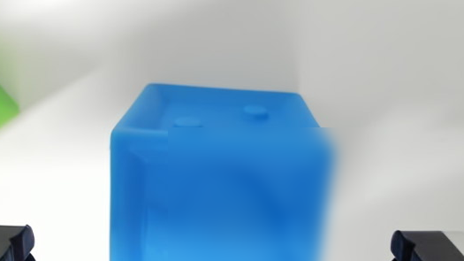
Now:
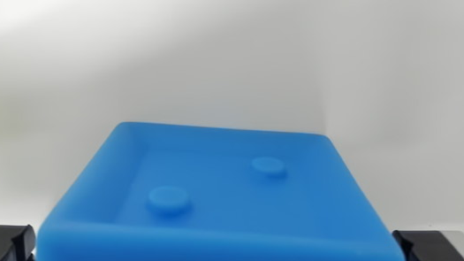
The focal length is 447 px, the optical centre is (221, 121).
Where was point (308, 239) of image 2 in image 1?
[275, 139]
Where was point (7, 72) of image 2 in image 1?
[68, 47]
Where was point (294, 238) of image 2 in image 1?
[267, 139]
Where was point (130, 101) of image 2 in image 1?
[156, 67]
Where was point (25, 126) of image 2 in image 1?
[80, 86]
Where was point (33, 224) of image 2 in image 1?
[83, 160]
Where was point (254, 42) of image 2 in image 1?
[245, 24]
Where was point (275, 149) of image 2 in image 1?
[260, 99]
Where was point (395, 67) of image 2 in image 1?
[346, 42]
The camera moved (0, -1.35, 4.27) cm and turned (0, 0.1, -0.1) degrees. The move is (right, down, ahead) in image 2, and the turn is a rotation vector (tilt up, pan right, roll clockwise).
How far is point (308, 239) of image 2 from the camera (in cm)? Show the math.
Same point in image 1: (275, 139)
Lens distortion: small
Without the rotation = (275, 139) rotated by (0, -0.1, 0.1) degrees = (274, 139)
Parallax in y = 139 − 239 = -100 px
Pixels from centre = 139 − 121 = 18 px
Depth = (focal length × move down − pixels from centre × move ahead) / parallax = (447 × (-1.35) − 18 × 4.27) / (-100) = (-603.45 − 76.86) / (-100) = -680.31 / (-100) = 6.8 cm
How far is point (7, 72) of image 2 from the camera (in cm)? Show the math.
Same point in image 1: (68, 47)
Lens distortion: small
Without the rotation = (68, 47) rotated by (0, -0.1, 0.1) degrees = (67, 47)
Parallax in x = 67 − 7 = 60 px
Pixels from centre = 67 − 221 = -154 px
Depth = (focal length × move right − pixels from centre × move ahead) / parallax = (447 × 0 − (-154) × 4.27) / 60 = (0 − (-657.58)) / 60 = 657.58 / 60 = 11.0 cm
